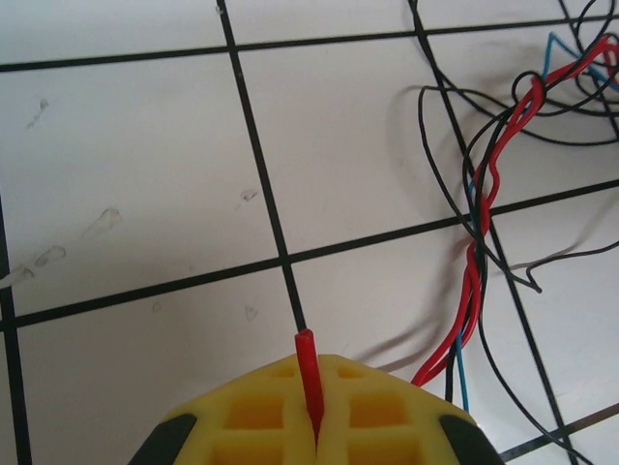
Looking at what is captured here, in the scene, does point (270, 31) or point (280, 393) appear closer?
point (280, 393)

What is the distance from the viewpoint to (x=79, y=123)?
152mm

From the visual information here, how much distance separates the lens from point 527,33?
21.3cm

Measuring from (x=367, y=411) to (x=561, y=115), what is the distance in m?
0.207

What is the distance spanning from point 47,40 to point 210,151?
8.1 centimetres

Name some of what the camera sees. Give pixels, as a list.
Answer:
- red cable [308, 359]

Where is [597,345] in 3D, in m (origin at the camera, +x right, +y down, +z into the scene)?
(0.135, 0.052, 0.176)

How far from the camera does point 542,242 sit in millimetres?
183

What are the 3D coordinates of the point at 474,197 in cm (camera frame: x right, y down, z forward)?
(7.8, -1.8, 17.9)

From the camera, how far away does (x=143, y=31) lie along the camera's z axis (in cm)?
16.6

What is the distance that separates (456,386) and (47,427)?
6.00 inches

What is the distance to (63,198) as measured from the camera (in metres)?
0.144

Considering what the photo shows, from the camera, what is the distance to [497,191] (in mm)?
182

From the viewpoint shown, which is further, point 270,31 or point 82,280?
point 270,31

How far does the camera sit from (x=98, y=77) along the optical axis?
15.8 centimetres

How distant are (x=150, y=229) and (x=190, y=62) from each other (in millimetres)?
77

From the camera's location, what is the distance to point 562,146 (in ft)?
0.655
